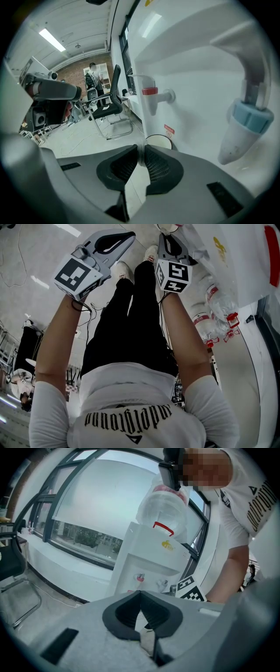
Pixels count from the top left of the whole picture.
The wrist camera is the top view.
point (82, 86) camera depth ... 2.38 meters
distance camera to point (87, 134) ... 1.18 meters
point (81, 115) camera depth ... 2.31 meters
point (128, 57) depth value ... 1.66 meters
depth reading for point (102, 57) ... 2.28 meters
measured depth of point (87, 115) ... 2.26 meters
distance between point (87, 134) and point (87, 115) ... 1.49 meters
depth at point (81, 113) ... 2.26 meters
